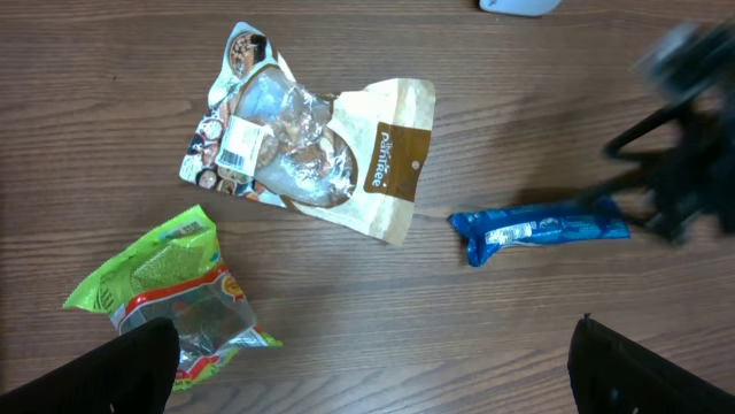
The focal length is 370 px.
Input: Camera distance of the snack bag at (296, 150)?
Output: 35.2 centimeters
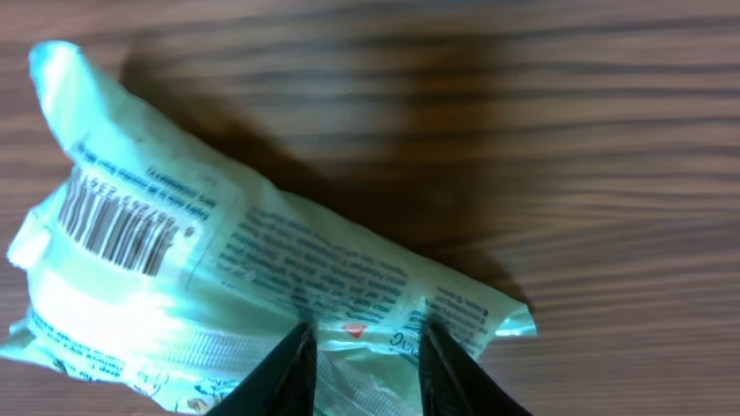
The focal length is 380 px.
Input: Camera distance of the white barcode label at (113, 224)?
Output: 8.1 centimeters
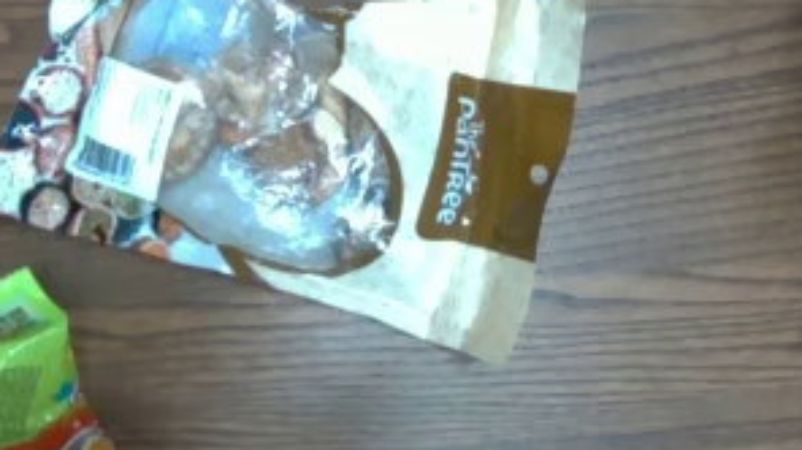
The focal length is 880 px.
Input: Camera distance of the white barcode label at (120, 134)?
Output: 34.2 centimeters
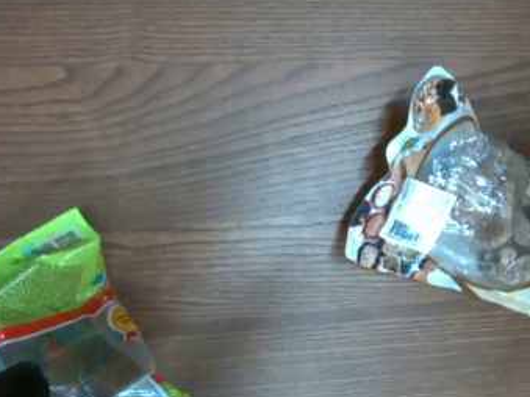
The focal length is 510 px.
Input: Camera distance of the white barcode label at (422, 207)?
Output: 36.3 centimeters
